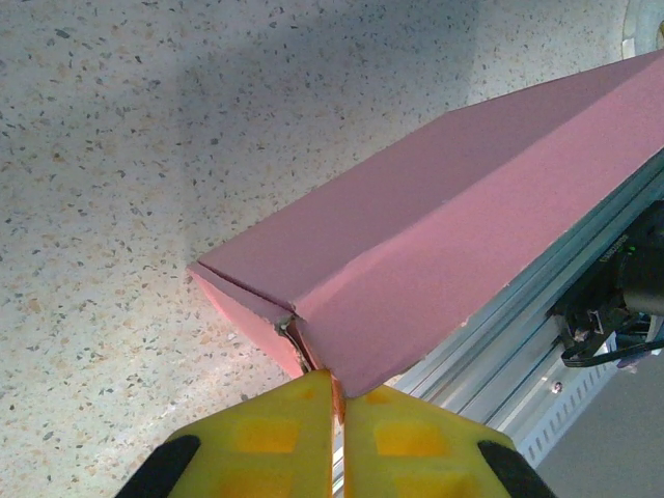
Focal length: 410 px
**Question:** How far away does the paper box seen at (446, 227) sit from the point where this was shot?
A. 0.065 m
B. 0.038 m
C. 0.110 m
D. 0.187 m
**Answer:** C

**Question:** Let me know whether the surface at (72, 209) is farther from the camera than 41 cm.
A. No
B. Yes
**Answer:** A

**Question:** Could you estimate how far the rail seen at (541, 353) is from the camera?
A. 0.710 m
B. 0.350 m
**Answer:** B

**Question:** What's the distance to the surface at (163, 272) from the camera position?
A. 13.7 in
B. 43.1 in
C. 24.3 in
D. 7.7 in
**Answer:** D

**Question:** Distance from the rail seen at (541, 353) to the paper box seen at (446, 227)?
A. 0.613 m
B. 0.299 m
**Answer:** B

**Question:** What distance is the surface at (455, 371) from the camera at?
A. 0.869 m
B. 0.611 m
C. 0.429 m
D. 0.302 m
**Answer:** D

